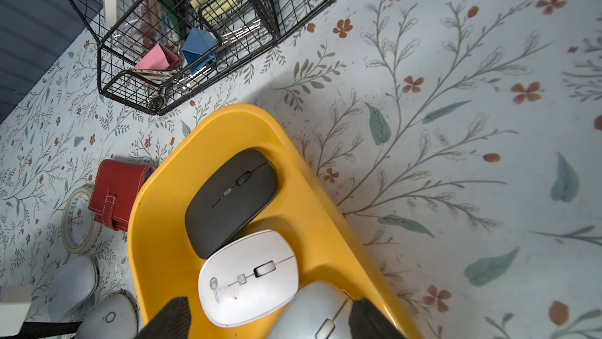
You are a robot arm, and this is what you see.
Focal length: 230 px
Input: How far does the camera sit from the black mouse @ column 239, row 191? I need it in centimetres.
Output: It's about 20 centimetres away.
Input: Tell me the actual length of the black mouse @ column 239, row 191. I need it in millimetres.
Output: I'd put the black mouse @ column 239, row 191 at 106 millimetres.
